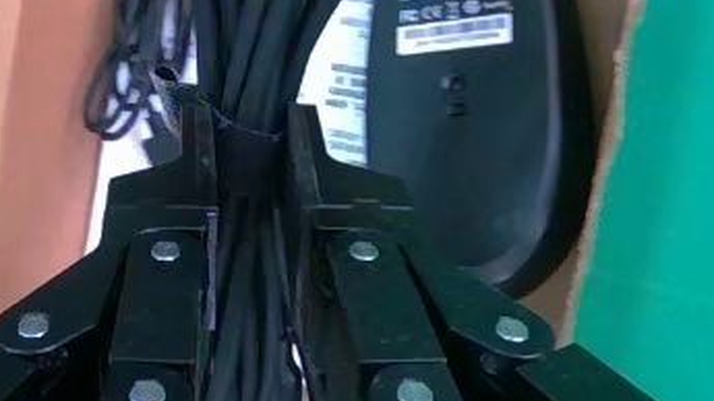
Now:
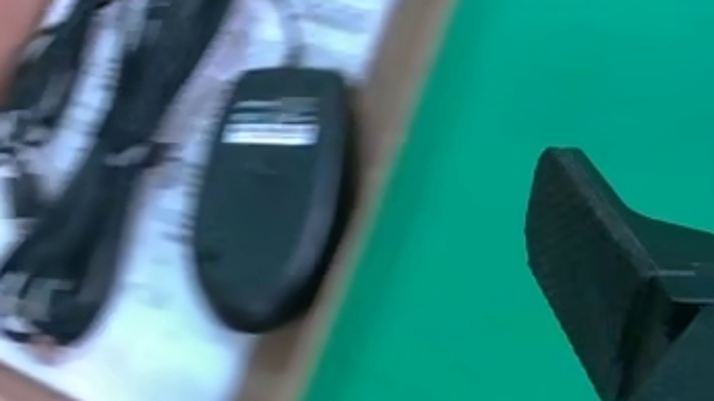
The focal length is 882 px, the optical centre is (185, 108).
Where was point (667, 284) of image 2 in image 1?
on the gripper
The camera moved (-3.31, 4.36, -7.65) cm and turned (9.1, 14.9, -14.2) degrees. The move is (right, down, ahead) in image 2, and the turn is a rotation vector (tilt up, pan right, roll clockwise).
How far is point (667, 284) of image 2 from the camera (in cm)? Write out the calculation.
Same point in image 1: it moves with the camera, so can't triangulate
Depth by eye ≈ 11.4 cm
